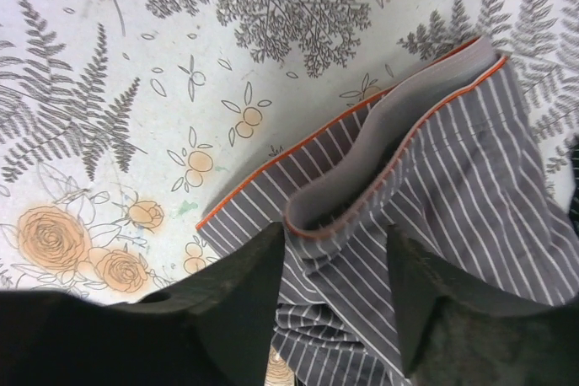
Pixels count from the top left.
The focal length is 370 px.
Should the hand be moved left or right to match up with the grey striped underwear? Right
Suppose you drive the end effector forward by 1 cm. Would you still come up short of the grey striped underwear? Yep
